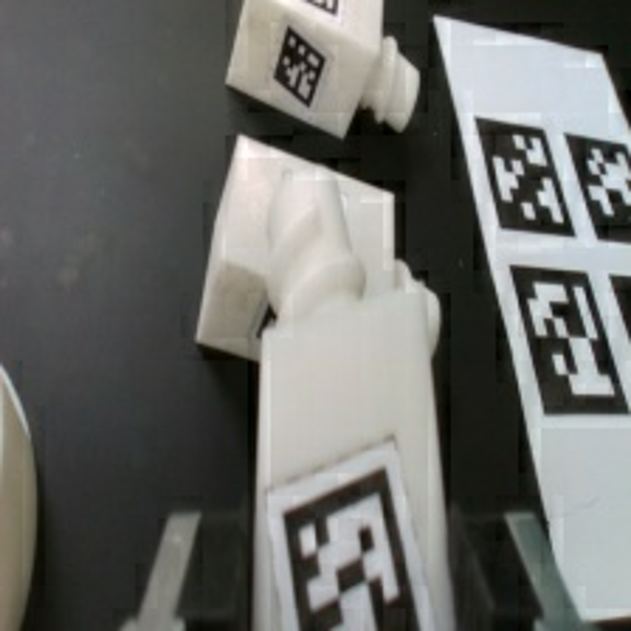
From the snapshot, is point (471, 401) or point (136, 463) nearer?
point (136, 463)

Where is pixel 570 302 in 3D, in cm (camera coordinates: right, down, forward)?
(13.2, -0.2, 23.5)

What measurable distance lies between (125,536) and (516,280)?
193 millimetres

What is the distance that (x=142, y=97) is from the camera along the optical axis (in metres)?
0.214

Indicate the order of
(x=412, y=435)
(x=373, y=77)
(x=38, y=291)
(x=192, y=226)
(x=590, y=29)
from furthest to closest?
(x=590, y=29) → (x=373, y=77) → (x=192, y=226) → (x=38, y=291) → (x=412, y=435)

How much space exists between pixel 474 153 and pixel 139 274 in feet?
0.604

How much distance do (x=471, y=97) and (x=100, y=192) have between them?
0.210m

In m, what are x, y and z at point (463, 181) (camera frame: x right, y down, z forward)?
(0.080, -0.040, 0.247)

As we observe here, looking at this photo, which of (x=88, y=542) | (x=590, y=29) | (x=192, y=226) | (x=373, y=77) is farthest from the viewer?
(x=590, y=29)

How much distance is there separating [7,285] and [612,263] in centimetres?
29.7

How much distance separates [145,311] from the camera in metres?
0.179

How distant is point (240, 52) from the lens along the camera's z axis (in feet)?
0.723

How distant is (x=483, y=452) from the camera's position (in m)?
0.193

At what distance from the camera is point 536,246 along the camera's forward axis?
9.58 inches

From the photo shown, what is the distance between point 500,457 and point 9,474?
0.180 meters

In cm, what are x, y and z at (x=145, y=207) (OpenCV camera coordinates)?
(-7.6, -2.5, 19.5)

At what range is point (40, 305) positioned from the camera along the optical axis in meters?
0.170

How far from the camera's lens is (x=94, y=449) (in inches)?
6.20

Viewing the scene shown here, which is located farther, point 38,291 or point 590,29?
point 590,29

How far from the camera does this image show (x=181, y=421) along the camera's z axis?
0.551ft

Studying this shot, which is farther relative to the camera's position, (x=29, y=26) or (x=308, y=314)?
(x=29, y=26)

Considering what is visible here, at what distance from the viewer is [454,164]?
9.84 inches

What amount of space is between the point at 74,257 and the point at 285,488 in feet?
0.459
